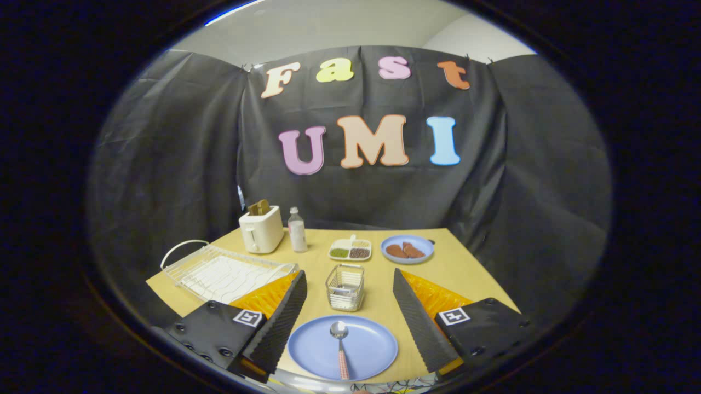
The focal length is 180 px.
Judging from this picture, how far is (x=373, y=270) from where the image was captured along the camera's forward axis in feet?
1.724

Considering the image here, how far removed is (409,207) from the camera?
35.25 inches

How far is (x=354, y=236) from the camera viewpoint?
2.449 ft

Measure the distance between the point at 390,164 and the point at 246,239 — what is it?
2.569ft

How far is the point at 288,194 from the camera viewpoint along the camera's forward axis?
1.046 metres

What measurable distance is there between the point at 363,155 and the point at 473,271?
78.4cm

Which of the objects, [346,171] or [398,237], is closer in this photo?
[398,237]

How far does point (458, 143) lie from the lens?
781mm

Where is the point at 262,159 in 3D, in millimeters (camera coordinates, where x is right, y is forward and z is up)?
(-598, 1036, 336)

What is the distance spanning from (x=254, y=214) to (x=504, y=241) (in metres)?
1.253

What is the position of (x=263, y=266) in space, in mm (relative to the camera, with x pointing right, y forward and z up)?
(-303, 515, -242)

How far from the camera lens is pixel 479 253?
2.861 ft

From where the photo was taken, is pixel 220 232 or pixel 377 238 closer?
pixel 377 238

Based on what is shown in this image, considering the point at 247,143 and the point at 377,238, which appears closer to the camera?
the point at 377,238

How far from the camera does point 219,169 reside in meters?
0.964

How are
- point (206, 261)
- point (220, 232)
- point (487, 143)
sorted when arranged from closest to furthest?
point (206, 261)
point (487, 143)
point (220, 232)

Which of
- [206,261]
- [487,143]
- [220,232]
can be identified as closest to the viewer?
[206,261]

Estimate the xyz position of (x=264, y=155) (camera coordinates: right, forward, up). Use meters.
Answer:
(-0.579, 1.026, 0.367)

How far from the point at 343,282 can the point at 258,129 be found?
1165 millimetres

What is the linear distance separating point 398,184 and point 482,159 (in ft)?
1.691

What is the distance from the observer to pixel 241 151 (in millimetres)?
1065

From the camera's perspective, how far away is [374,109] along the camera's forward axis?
2.775ft

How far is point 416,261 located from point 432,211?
417mm
